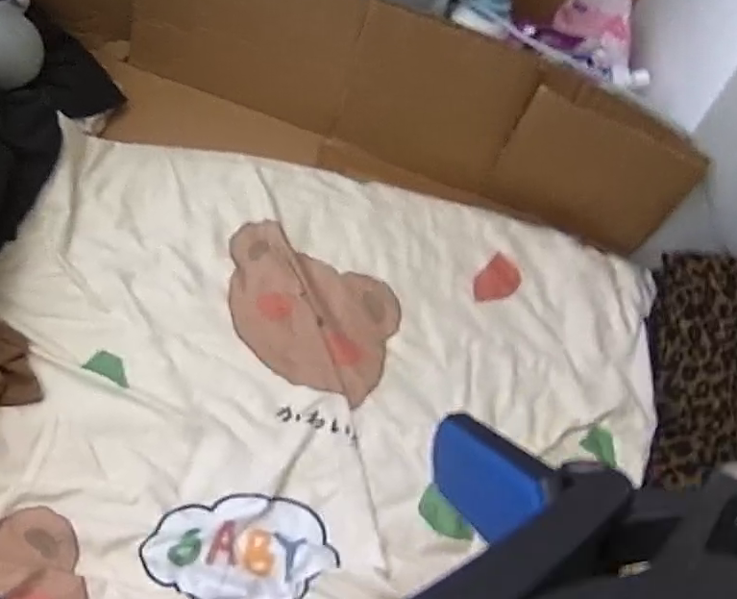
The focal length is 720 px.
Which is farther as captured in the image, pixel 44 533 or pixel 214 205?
pixel 214 205

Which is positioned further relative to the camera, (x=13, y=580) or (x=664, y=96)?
(x=664, y=96)

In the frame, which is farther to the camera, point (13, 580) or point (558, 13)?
point (558, 13)

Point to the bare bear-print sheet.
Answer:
(307, 250)

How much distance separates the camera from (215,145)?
0.819 metres

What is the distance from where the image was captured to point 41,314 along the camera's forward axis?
645 mm

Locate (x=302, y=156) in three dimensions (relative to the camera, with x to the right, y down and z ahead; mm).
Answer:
(-78, -172, 845)

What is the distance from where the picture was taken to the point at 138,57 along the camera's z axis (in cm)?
83.2

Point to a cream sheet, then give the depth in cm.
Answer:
(210,250), 74.1 cm

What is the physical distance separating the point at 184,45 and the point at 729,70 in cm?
64.3

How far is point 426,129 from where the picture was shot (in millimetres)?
814

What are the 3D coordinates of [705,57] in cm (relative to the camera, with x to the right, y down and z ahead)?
(40.9, -26.3, 73.0)

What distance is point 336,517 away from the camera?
25.26 inches

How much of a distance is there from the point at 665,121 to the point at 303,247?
448 millimetres

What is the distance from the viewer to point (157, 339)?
0.671 metres

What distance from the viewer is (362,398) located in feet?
2.329

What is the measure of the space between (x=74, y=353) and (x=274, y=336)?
0.200 metres

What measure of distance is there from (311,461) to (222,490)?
9.0 centimetres

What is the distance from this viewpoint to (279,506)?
0.630 meters
